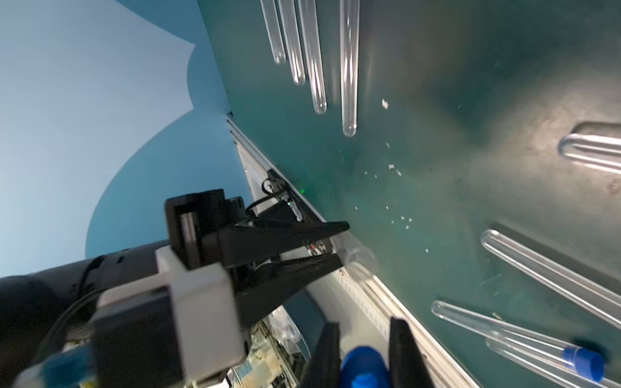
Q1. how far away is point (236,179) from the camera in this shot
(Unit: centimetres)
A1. 89.8 centimetres

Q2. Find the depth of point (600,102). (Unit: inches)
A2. 5.4 inches

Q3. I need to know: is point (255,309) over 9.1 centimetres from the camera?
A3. yes

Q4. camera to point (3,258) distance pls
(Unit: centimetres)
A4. 75.1 centimetres

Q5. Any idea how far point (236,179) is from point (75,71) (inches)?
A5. 15.2 inches

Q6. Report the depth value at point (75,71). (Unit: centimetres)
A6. 61.2 centimetres

